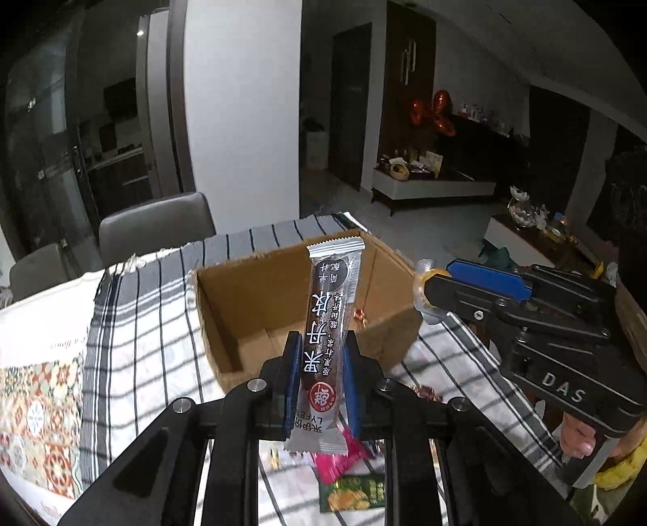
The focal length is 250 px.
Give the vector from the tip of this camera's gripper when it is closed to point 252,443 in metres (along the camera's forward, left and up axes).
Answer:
(-0.073, 0.019, -0.013)

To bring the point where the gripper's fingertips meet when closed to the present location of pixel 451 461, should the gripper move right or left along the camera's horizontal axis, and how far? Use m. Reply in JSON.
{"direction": "right", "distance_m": 0.040}

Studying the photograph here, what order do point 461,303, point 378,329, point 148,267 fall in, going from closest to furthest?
point 461,303 → point 378,329 → point 148,267

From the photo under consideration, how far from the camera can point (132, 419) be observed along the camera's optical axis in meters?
0.237

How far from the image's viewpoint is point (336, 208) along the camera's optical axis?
8.047 feet

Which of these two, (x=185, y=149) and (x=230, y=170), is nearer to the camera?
(x=185, y=149)

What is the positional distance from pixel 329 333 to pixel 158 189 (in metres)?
1.632

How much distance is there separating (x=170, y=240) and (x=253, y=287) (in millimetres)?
441

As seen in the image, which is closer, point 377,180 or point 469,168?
point 377,180

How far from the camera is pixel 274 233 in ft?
2.050

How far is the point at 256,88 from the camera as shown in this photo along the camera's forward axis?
96.0 cm

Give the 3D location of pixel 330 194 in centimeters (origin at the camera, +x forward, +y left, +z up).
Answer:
(273.7, -10.8, 92.3)

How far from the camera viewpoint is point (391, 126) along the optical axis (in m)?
2.107

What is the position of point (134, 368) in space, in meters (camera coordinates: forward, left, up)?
(0.303, 0.307, -0.154)

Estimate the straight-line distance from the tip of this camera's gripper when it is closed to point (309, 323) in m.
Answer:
0.022

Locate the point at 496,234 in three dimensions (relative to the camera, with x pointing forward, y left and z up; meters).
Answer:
(1.595, -1.395, 0.321)

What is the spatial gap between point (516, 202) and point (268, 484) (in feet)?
7.684

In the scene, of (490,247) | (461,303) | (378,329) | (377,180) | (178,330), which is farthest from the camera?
(377,180)

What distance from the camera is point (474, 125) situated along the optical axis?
87.87 inches

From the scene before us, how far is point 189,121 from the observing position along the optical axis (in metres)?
0.932

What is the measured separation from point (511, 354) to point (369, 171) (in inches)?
109.16

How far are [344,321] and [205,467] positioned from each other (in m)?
0.274

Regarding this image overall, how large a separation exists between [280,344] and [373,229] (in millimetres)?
1918

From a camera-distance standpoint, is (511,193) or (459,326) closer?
(459,326)

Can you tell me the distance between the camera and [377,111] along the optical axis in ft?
6.744

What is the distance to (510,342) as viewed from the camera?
0.235ft

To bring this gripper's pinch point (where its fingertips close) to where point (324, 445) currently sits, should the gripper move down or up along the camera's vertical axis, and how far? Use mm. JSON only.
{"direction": "down", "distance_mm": 48}
